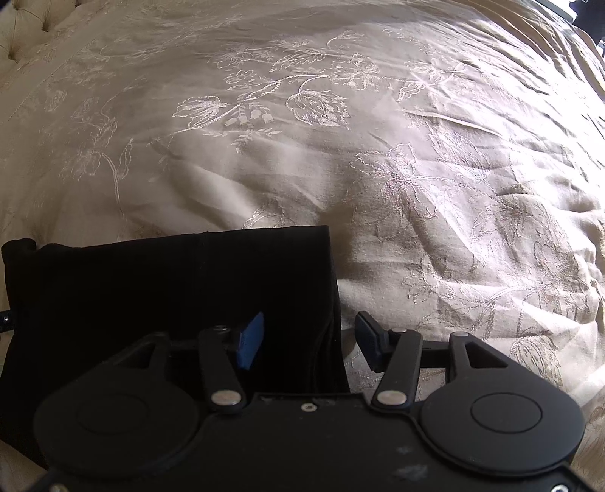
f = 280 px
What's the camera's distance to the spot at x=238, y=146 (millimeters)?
196
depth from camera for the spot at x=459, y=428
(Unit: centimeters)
4
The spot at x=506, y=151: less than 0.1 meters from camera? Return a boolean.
False
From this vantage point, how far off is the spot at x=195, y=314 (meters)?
0.13
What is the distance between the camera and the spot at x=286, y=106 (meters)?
0.22
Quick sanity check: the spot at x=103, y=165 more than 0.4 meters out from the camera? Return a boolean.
False
